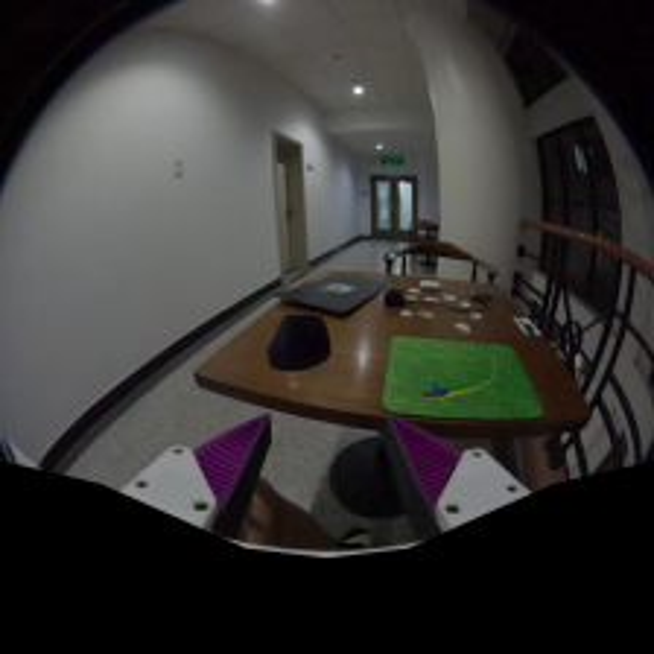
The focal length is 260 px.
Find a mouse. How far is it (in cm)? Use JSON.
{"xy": [299, 343], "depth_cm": 41.4}
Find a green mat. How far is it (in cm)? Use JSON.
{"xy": [462, 375], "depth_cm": 36.4}
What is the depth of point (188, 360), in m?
1.84
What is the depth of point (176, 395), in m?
1.44
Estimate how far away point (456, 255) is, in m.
1.36
